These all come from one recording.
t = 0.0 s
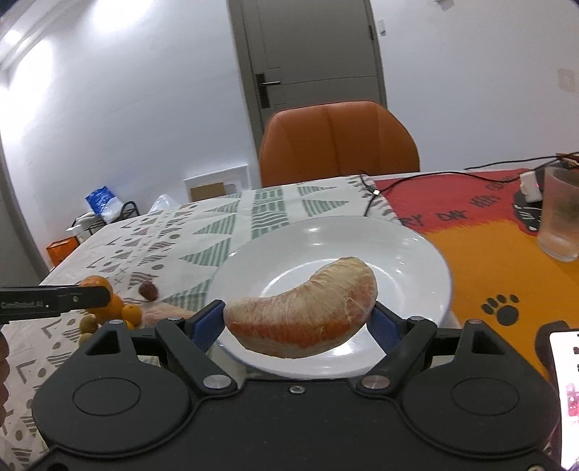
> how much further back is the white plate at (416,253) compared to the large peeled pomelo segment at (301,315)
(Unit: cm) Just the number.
11.9
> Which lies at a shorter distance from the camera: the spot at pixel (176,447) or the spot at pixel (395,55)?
spot at pixel (176,447)
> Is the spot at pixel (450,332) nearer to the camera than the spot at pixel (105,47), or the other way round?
spot at pixel (450,332)
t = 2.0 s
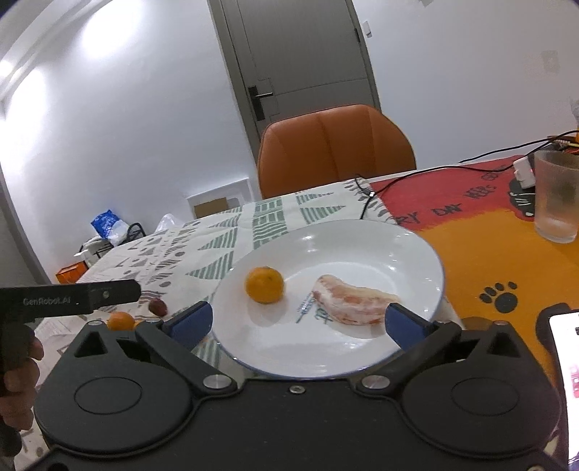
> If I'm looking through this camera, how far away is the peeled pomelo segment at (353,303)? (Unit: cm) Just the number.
21.1
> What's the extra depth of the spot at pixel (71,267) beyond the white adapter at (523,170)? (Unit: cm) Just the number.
150.9
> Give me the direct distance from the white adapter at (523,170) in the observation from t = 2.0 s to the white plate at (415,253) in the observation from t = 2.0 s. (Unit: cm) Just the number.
32.9
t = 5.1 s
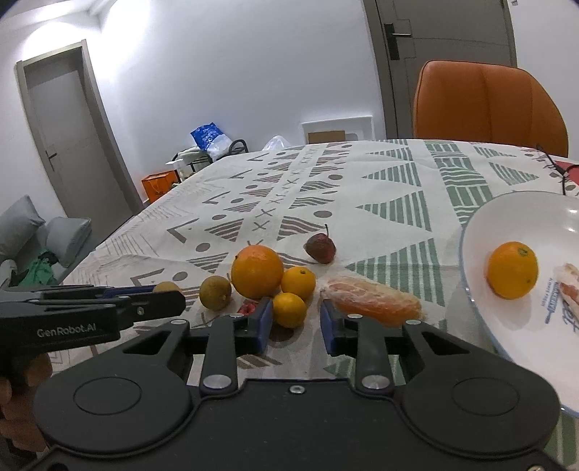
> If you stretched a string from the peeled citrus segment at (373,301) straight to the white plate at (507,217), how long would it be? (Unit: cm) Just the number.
13.4
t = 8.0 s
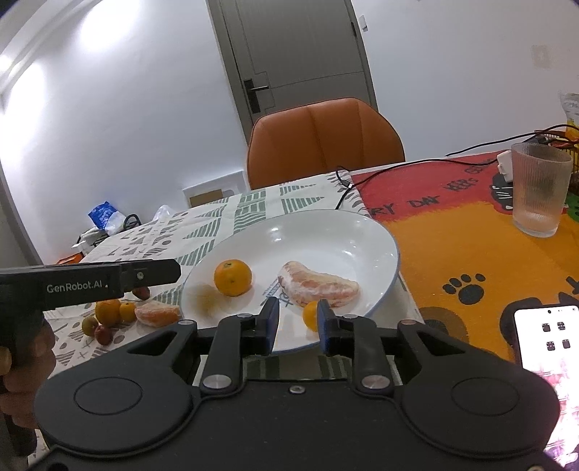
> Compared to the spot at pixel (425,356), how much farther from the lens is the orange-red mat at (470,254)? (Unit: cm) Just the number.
18.6
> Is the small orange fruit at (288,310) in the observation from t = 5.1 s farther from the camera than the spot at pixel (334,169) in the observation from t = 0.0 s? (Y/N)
N
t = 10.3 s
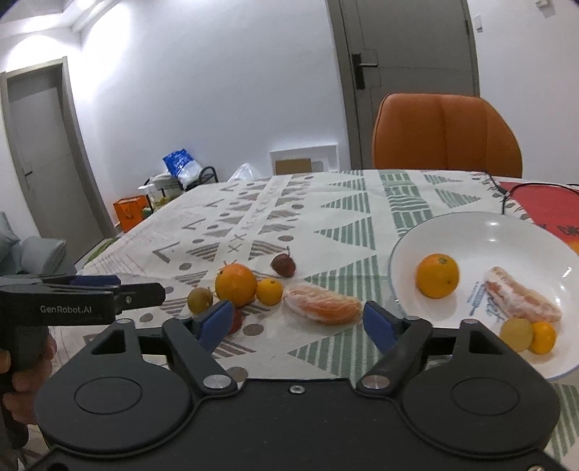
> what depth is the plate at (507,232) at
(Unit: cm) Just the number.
22.5
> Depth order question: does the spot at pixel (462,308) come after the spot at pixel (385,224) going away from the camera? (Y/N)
N
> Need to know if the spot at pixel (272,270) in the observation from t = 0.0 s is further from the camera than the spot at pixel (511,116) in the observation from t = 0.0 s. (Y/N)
N
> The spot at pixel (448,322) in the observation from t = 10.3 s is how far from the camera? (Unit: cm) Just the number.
18.3
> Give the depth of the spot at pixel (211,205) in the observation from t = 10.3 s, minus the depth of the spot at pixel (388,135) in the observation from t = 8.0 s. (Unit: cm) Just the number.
-24.2
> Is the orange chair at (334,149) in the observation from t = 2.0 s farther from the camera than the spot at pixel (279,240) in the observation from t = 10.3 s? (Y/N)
Y
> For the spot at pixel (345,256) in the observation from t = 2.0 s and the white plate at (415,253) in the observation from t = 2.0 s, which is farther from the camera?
spot at pixel (345,256) in the observation from t = 2.0 s
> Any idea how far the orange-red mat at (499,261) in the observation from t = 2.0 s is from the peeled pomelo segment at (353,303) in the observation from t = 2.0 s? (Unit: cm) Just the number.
18.0
